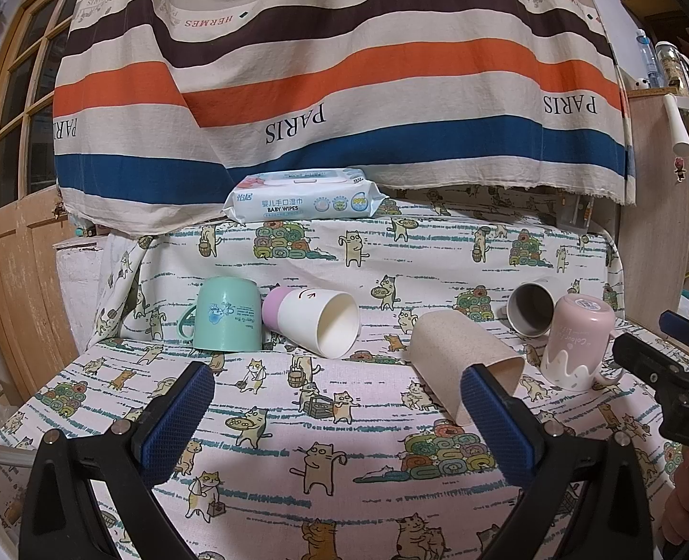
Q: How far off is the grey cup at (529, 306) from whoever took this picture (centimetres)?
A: ~41.1 centimetres
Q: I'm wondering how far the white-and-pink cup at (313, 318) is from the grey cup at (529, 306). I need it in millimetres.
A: ~354 millimetres
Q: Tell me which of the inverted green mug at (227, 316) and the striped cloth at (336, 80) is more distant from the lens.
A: The striped cloth
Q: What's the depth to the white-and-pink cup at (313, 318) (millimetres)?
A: ~304 millimetres
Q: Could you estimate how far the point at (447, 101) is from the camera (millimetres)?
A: ~376 millimetres
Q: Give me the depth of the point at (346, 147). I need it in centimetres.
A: ~43.4 centimetres
